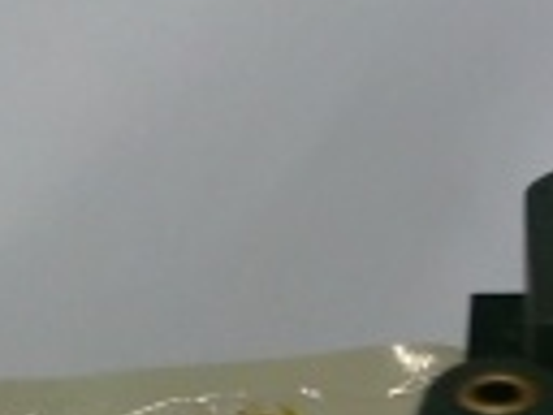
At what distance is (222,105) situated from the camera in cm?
30.8

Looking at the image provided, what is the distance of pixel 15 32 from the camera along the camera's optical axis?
0.348 metres

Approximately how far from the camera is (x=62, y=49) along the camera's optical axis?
33.9 cm

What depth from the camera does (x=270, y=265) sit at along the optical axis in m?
0.268

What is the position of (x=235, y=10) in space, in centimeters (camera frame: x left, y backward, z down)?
(1.3, -33.6, -6.8)

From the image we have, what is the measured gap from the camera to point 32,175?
305 millimetres

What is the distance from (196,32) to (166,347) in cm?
12.1

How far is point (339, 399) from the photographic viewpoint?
228 mm

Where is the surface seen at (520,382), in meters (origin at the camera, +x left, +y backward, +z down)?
(-0.019, -0.072, 0.014)

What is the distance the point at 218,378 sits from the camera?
0.802 ft

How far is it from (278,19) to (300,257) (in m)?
0.100

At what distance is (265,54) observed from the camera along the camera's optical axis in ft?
1.049

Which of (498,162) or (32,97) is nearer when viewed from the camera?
(498,162)

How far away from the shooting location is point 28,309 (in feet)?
0.901

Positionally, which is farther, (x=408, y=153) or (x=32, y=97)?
(x=32, y=97)

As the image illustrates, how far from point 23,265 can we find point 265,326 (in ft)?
0.239

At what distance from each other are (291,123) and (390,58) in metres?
0.041

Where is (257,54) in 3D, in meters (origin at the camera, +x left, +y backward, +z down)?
(0.005, -0.321, -0.051)

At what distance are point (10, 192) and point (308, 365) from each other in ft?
0.372

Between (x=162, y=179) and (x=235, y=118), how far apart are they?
3.0 cm
